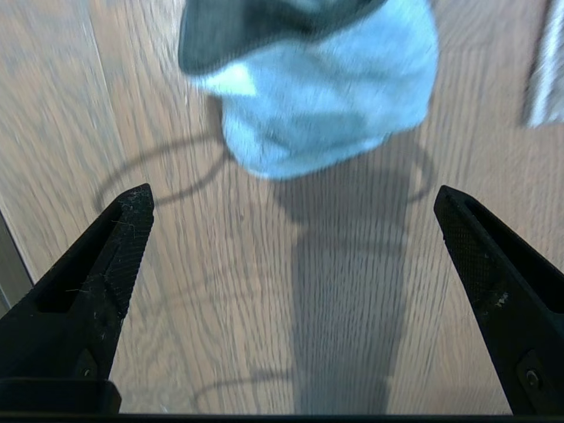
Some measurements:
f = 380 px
Operator: How far into the scene is point [478, 147], counting from the camera?
A: 7.8 inches
B: 3.9 inches
C: 11.0 inches
D: 5.5 inches
Robot: C
Operator: What depth does the camera see the cloth @ [310, 93] at?
A: 1.8 inches
B: 8.2 inches
C: 3.8 inches
D: 17.5 inches
Robot: B
Operator: Where along the depth axis is point [32, 143], counting from the camera?
A: 18.9 inches
B: 10.8 inches
Robot: B
Operator: how far away is point [504, 102] from the camera in this shot
A: 10.4 inches
B: 26.6 inches
C: 16.6 inches
Robot: A
Operator: point [347, 71] vs point [475, 62], which is further away
A: point [475, 62]
B: point [347, 71]
Robot: A
Operator: Nearer to camera: point [460, 346], or point [87, 79]?
A: point [460, 346]
B: point [87, 79]
Robot: B
